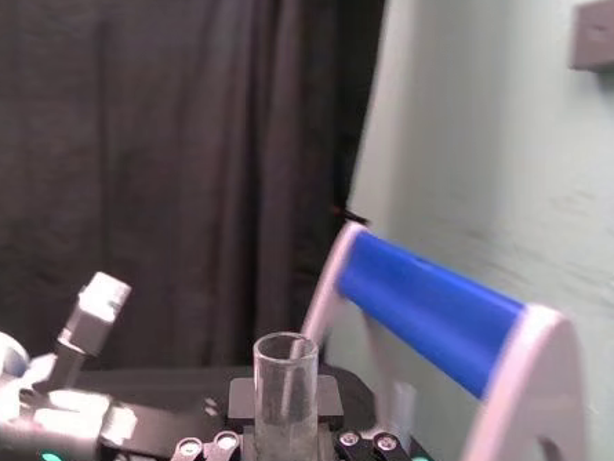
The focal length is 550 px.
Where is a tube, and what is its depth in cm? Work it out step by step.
Location: (280, 450)
Edge pixels: (256, 419), (317, 418)
Size in the image = sqrt((317 - 256)^2 + (419 - 418)^2) = 61 px
Real size: about 1.6 cm
Distance = focal length * real size / size in the image = 550 * 1.6 / 61 = 14.4 cm
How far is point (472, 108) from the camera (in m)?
1.008
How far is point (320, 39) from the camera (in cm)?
98.1
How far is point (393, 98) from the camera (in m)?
1.309
